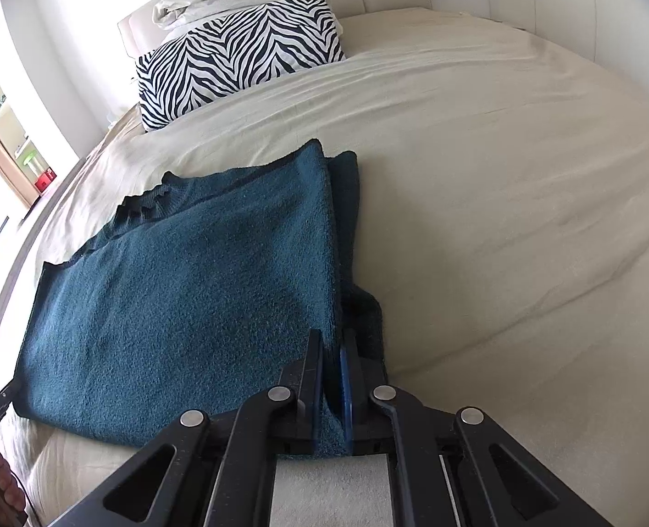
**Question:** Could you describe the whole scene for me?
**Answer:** A dark teal piece of fabric lies folded on a bed covered with a wrinkled beige sheet, and black gripper jaws reach its near edge. A black and white zebra-patterned pillow rests toward the head of the bed. At the left edge, part of a hand and the tip of another dark tool are just visible.

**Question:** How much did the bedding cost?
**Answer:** The photo can't tell me that.

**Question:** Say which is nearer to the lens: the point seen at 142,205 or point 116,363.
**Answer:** point 116,363

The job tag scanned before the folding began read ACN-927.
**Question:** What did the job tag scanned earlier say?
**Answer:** The job tag read ACN-927.

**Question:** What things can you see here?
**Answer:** I can see a bed with a sheet, a striped pillow, a folded piece of fabric, black gripper jaws and part of a hand at the edge.

